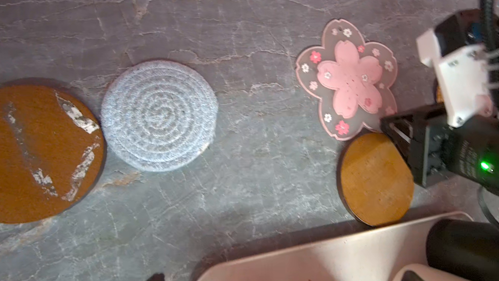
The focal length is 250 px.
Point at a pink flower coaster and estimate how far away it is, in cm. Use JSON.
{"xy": [347, 70], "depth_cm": 33.8}
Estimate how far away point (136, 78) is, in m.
0.25
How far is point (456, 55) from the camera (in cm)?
22.4
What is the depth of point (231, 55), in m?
0.29
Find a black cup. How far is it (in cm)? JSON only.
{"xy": [470, 251], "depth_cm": 28.5}
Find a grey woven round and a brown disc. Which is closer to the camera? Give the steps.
Grey woven round: at (158, 103), depth ≈ 25.5 cm
Brown disc: at (20, 150), depth ≈ 21.1 cm
Comparison: 21.1 < 25.5
Closer to the camera: brown disc
